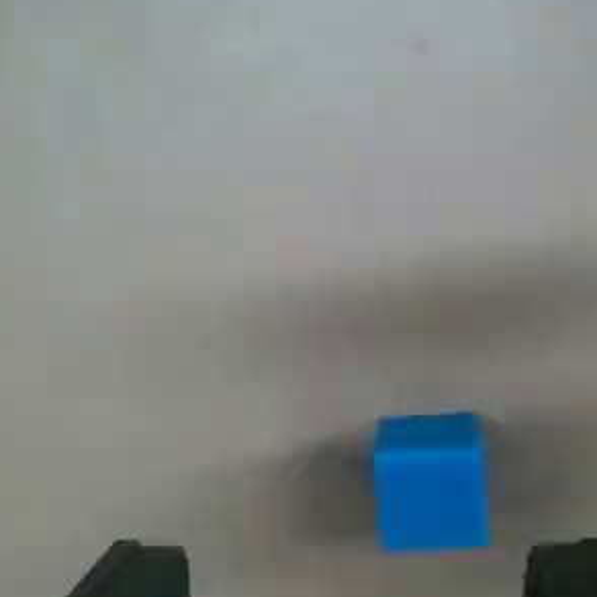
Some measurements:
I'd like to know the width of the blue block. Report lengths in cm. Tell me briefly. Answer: For the blue block, the width is 3.5 cm.
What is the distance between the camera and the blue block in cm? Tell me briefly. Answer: Along the camera's viewing axis, the blue block is 25.0 cm out.
